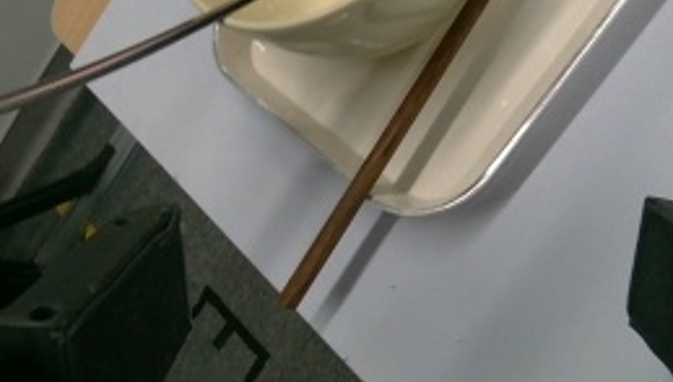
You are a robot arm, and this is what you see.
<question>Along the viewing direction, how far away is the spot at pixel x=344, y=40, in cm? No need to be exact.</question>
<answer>17</answer>
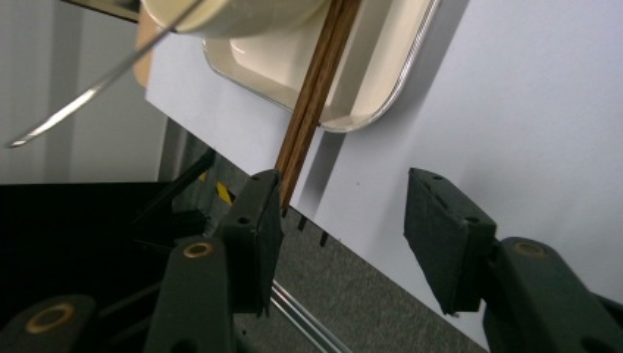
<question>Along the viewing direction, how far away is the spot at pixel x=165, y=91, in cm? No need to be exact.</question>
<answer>28</answer>
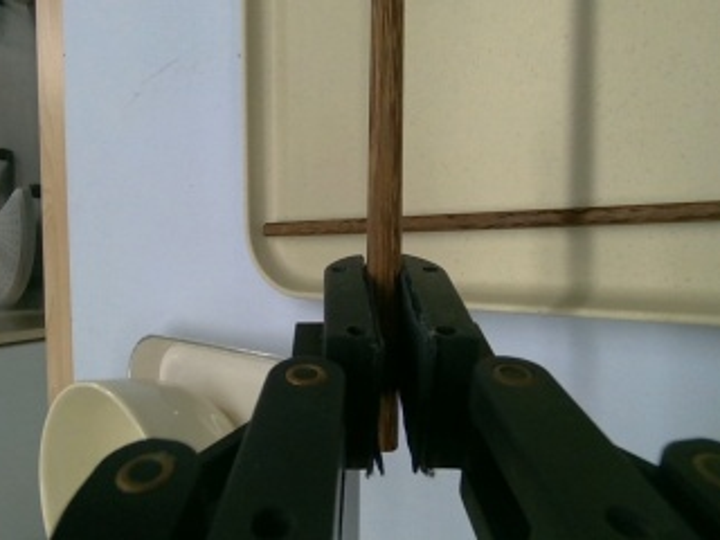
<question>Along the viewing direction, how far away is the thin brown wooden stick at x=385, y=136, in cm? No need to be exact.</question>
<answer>9</answer>
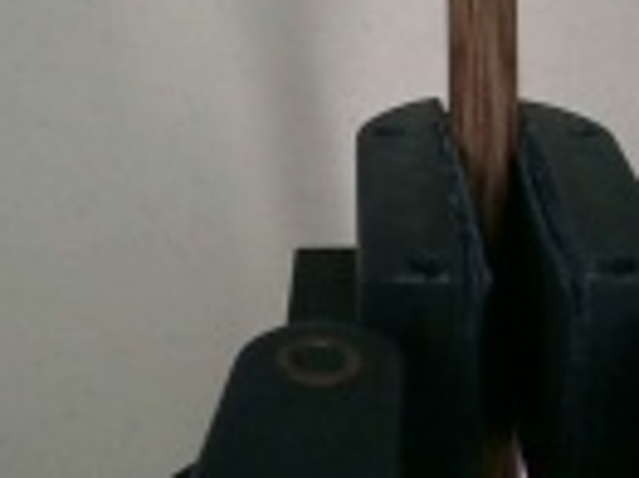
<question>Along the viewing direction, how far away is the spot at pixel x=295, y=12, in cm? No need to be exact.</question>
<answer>17</answer>
